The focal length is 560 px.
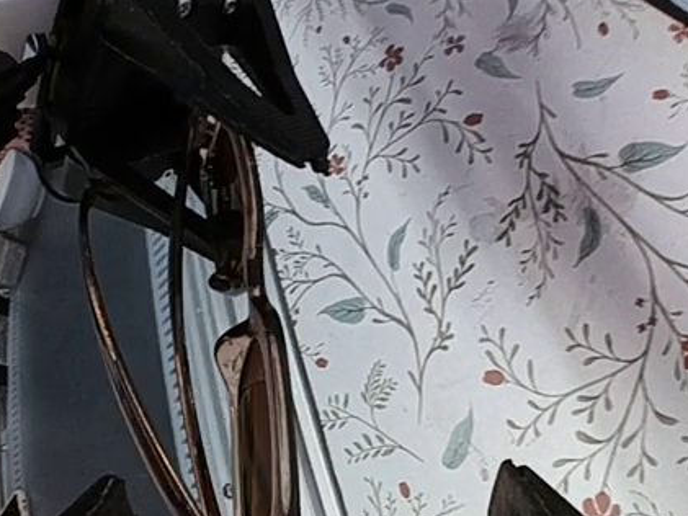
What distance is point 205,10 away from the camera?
0.165 m

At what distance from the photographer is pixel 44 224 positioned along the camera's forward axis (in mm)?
677

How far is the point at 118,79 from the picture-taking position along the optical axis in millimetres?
177

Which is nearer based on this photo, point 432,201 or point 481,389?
point 481,389

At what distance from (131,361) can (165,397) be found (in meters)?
0.066

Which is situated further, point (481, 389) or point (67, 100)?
point (481, 389)

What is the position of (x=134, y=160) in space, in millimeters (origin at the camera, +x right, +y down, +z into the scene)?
(-77, -35, 192)

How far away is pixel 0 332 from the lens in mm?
713

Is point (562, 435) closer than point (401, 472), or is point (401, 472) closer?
point (562, 435)

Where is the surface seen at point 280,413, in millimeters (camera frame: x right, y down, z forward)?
(-14, 34, 118)

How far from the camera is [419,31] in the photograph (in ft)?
1.065

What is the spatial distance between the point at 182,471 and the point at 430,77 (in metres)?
0.306

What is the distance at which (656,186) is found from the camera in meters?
0.212

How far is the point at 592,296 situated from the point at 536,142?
0.263 ft

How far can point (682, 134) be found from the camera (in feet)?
0.682

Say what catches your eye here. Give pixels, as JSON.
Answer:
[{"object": "glasses", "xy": [247, 451]}]

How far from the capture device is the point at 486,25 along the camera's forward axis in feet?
0.956

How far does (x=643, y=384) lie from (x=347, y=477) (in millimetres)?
154
